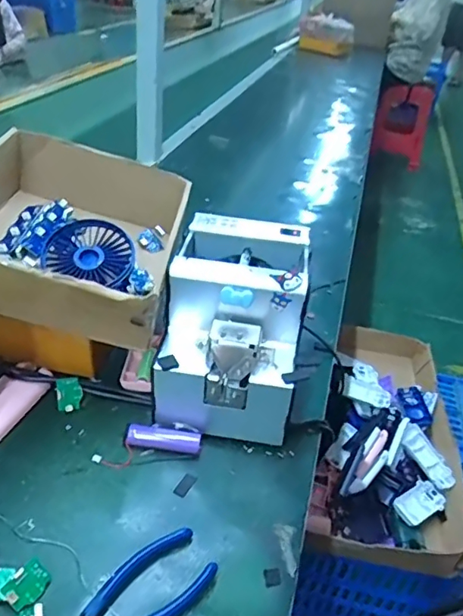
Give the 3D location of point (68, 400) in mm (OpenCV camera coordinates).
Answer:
(-157, 90, 501)

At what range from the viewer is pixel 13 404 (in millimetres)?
485

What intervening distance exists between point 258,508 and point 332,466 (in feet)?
1.47

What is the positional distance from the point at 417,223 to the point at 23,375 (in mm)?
2590

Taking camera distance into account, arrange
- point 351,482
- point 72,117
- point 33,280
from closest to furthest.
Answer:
1. point 33,280
2. point 351,482
3. point 72,117

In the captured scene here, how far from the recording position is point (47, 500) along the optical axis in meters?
0.42

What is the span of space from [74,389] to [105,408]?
0.115 ft

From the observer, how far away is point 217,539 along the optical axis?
407mm

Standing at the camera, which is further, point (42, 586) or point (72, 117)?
point (72, 117)

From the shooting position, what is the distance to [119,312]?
42.9cm

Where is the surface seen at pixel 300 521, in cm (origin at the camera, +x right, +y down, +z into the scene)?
(5.8, 18.0, 43.1)

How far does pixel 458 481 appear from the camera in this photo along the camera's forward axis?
85.1cm

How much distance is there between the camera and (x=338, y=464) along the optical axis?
85.9 cm

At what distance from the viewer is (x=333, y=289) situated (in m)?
0.74

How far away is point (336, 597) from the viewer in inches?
34.54

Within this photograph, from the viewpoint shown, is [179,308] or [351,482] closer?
[179,308]

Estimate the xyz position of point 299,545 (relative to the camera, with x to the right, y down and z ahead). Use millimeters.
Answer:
(55, 193, 415)

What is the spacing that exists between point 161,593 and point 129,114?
2.761 ft

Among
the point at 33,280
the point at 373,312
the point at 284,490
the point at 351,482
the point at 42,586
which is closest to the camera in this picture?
the point at 42,586

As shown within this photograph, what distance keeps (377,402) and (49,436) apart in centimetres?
64.7

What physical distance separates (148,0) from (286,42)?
4.437 ft

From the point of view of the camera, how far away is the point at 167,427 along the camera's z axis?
487mm

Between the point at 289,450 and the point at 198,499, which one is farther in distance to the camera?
the point at 289,450
